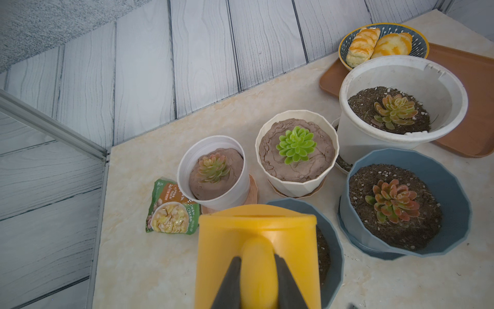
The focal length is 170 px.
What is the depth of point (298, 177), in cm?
27.9
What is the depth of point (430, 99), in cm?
28.7
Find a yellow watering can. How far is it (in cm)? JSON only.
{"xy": [258, 266], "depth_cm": 6.4}
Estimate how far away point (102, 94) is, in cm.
46.0
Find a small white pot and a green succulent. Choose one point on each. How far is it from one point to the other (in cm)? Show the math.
Small white pot: at (234, 197), depth ~ 30.9 cm
Green succulent: at (297, 145), depth ~ 28.3 cm
Offset in the image plane ~ 13.6 cm
Depth offset = 30.9 - 28.3 = 2.6 cm
Total distance = sqrt(offset in the image plane**2 + depth offset**2) = sqrt(13.6**2 + 2.6**2) = 13.8 cm
